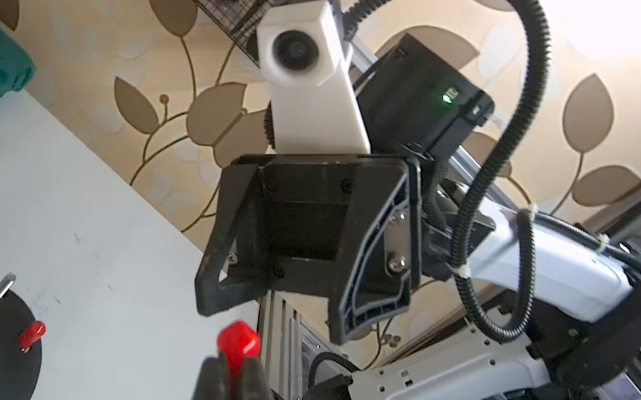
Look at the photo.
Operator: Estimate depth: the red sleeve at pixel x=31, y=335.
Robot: about 285 mm
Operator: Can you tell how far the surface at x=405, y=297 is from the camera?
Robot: about 241 mm
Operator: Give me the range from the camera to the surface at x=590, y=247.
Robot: about 468 mm
